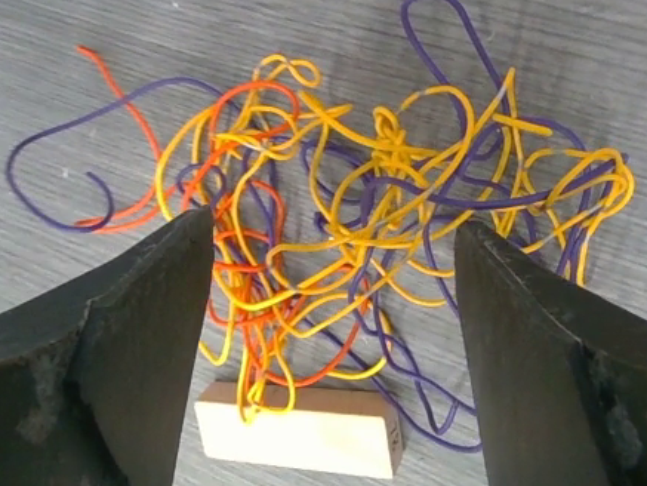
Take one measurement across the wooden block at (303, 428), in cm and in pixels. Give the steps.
Physical size ≈ 7.7 cm
Opposite edges: (197, 420), (402, 437)
Size in pixels = sqrt((402 - 197)^2 + (437 - 420)^2) = 206 px
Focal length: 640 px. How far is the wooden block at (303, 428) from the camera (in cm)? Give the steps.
Depth = focal length * physical size / size in pixels = 640 * 7.7 / 206 = 23.9 cm
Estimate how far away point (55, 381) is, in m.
0.070
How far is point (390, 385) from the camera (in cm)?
22.4
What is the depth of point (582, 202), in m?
0.187
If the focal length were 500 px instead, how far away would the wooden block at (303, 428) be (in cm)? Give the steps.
Depth = focal length * physical size / size in pixels = 500 * 7.7 / 206 = 18.7 cm
